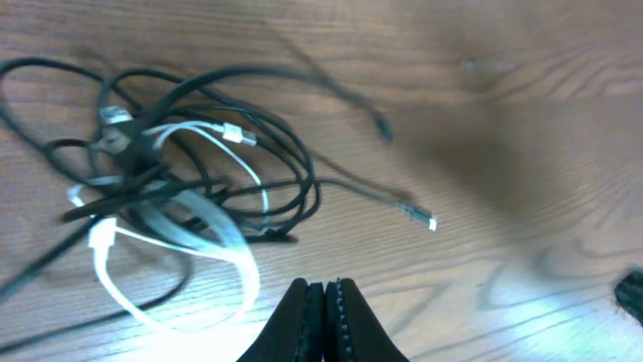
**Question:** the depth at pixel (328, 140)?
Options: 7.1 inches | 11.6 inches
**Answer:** 11.6 inches

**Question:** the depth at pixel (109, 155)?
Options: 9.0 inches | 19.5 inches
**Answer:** 9.0 inches

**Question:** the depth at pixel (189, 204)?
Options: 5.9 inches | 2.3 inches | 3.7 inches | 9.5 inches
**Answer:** 9.5 inches

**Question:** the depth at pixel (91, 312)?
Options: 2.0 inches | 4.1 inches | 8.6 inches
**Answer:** 8.6 inches

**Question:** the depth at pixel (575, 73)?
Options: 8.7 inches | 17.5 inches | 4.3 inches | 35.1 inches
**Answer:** 17.5 inches

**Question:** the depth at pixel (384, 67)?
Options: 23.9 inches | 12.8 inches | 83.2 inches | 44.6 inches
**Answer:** 12.8 inches

